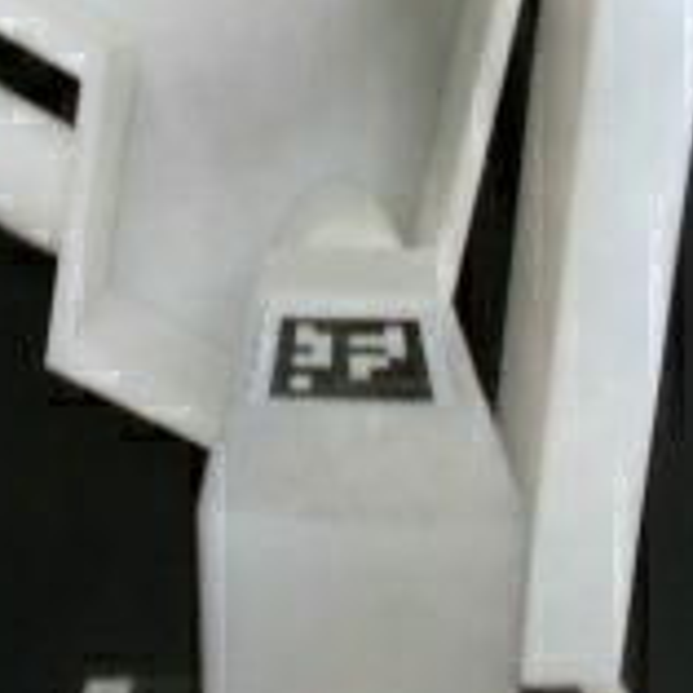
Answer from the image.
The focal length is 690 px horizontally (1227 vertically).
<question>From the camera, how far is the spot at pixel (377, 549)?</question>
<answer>0.066m</answer>
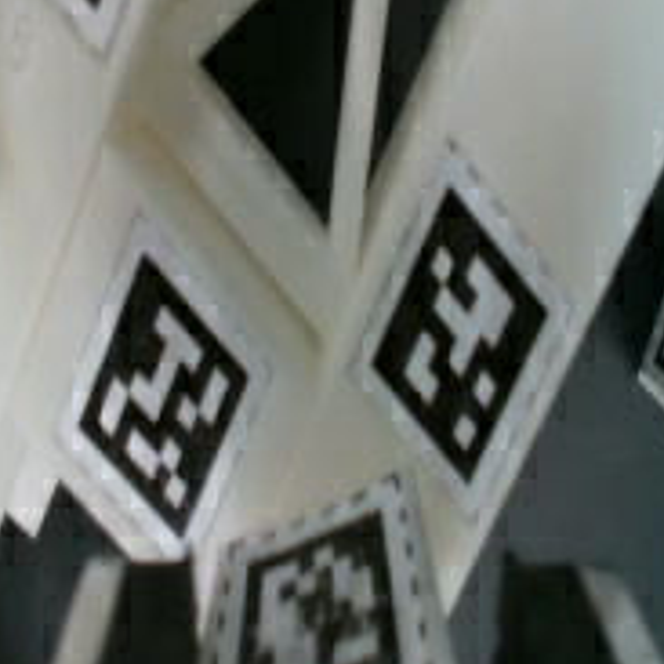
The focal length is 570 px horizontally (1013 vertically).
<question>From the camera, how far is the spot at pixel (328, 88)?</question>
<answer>0.181m</answer>
